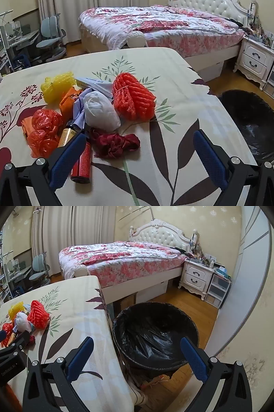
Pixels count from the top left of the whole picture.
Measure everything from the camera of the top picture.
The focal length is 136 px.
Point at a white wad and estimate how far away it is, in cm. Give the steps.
Position in the image: (100, 111)
Edge pixels: (84, 120), (113, 105)
Apparent span = sqrt((113 - 84)^2 + (120 - 105)^2) = 33 px
Real span ≈ 4.2 cm
Distance from the camera = focal length * real span / apparent span = 136 * 4.2 / 33 = 17.3 cm
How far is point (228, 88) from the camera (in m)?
1.279
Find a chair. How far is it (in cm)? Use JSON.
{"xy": [51, 34], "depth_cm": 186.4}
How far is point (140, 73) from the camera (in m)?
0.311
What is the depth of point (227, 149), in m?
0.157
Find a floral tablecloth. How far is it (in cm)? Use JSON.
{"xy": [158, 167], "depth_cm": 14.6}
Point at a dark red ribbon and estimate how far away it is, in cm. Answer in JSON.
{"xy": [114, 142], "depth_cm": 15.2}
